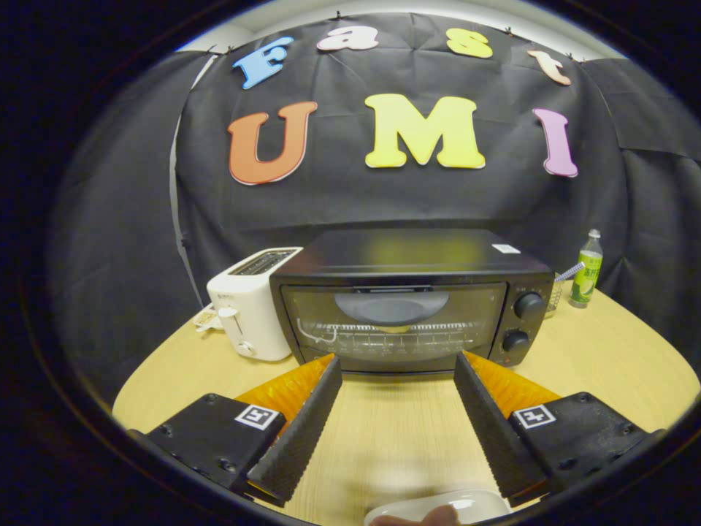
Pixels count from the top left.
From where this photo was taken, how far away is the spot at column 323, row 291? It's roughly 9.7 inches from the lens.
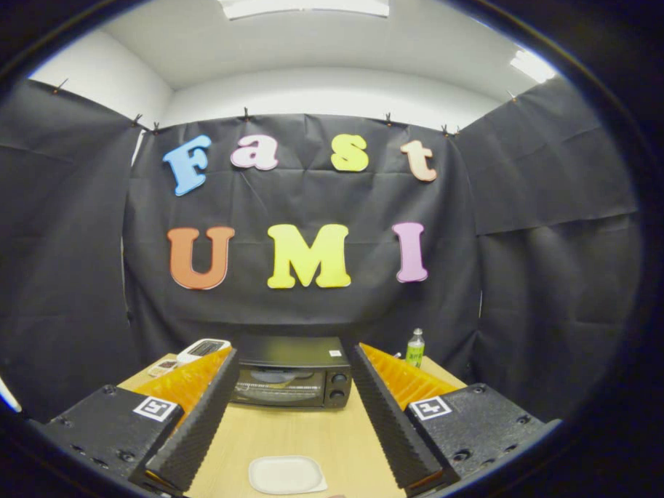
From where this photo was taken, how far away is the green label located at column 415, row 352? It's roughly 27.1 inches from the lens.
